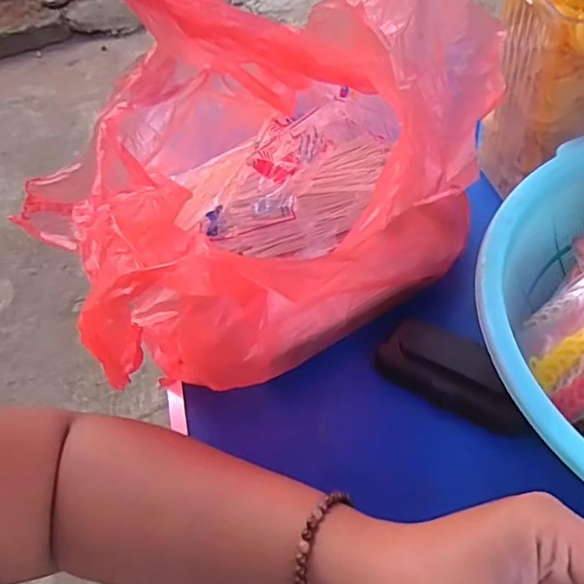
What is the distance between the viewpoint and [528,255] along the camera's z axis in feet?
1.207

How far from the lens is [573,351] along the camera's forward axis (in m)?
0.298

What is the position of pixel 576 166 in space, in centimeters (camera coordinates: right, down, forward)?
(19.4, -8.5, 37.1)

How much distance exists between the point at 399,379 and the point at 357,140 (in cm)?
19.9

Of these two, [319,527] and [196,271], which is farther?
[196,271]

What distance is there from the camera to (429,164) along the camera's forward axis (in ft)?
0.783

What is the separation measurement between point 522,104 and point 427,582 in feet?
1.140

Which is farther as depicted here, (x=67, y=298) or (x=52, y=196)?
(x=67, y=298)

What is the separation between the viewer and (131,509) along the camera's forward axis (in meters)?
0.292

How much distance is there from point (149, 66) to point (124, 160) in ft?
0.224

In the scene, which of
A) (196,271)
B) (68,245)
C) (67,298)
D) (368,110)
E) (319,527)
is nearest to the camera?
(319,527)

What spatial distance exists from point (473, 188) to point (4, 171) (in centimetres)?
157.4

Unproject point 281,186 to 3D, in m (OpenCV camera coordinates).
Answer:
(-0.006, -0.072, 0.384)

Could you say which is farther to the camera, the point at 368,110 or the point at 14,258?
the point at 14,258

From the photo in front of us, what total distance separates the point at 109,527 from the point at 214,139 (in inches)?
12.42

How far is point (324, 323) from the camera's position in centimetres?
39.2

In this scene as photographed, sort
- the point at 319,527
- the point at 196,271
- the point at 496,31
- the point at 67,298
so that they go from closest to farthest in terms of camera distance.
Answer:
the point at 496,31
the point at 319,527
the point at 196,271
the point at 67,298

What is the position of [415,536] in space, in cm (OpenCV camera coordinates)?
(5.1, 10.1, 22.8)

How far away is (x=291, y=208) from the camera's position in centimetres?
35.9

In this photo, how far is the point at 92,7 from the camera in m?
2.123

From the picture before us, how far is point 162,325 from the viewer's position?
41.3 cm

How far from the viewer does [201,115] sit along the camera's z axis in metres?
0.451

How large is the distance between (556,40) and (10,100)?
184.4 cm
